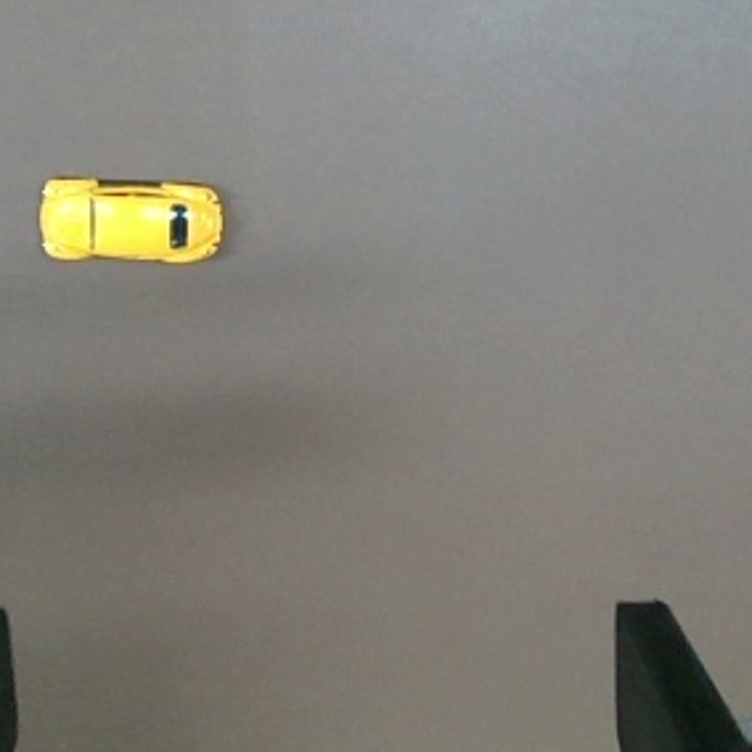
[request] I need the width of the yellow beetle car.
[reply] 4.4 centimeters
[request] Depth reading at the yellow beetle car?
[reply] 57.7 centimeters
[request] Give me a length estimate for the yellow beetle car.
[reply] 10.1 centimeters
